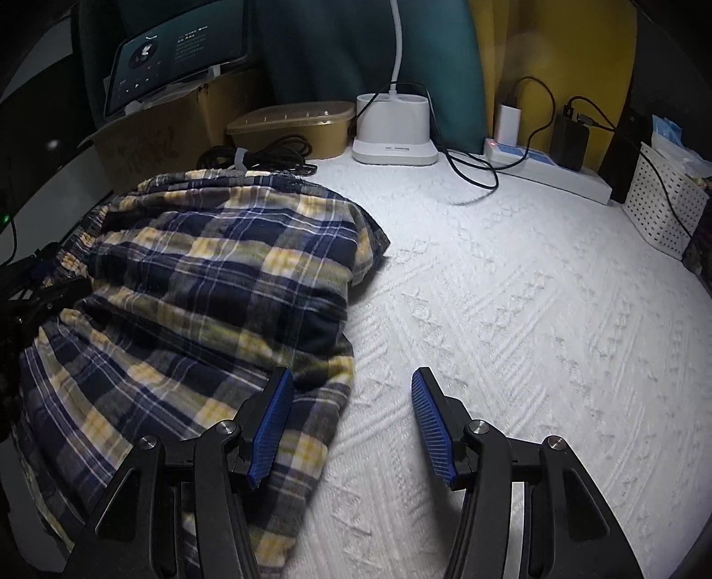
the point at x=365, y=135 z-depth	29.9 cm
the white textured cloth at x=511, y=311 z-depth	14.7 cm
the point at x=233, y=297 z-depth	11.6 cm
